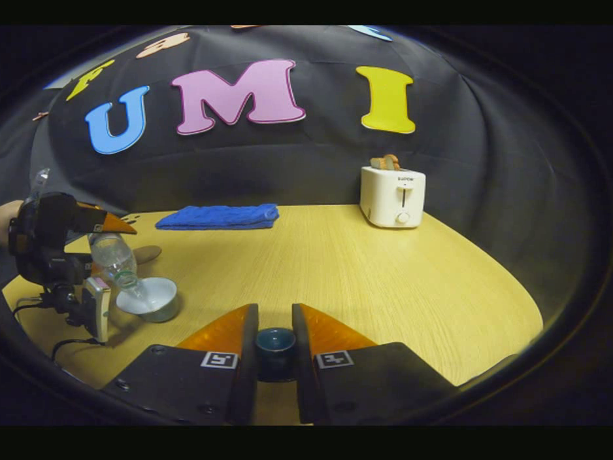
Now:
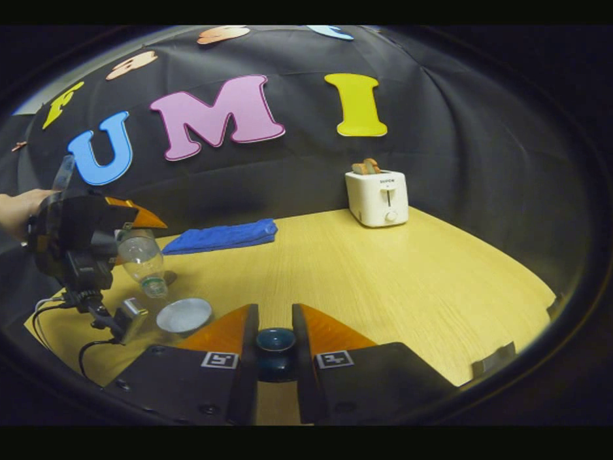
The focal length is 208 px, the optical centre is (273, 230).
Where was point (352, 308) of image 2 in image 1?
[339, 313]
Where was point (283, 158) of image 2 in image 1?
[299, 143]
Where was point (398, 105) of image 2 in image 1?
[430, 105]
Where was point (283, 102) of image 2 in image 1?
[309, 87]
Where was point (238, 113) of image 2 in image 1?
[259, 93]
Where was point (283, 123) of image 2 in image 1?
[305, 107]
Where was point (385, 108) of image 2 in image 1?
[417, 107]
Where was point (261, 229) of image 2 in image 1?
[260, 213]
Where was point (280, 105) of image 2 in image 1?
[305, 90]
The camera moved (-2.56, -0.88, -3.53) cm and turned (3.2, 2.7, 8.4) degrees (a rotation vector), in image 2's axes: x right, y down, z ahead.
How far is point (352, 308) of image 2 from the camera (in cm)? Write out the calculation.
Match in image 1: (339, 313)
Lens distortion: too large to triangulate
Depth by eye ~ 27.3 cm
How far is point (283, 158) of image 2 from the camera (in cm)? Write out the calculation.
Match in image 1: (299, 143)
Lens distortion: too large to triangulate
Depth by eye ~ 61.8 cm
